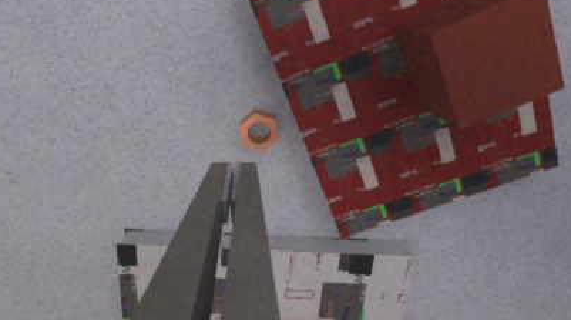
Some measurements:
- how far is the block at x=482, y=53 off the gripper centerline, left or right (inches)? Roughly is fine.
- Around 5 in to the right.
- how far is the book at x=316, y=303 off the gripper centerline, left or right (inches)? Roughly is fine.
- Around 2 in to the right.
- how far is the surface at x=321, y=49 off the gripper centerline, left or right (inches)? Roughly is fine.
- Around 2 in to the right.
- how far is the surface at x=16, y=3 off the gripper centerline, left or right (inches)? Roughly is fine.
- Around 6 in to the left.
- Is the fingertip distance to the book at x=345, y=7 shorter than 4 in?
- no
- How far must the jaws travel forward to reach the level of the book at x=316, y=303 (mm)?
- About 98 mm along the axis.
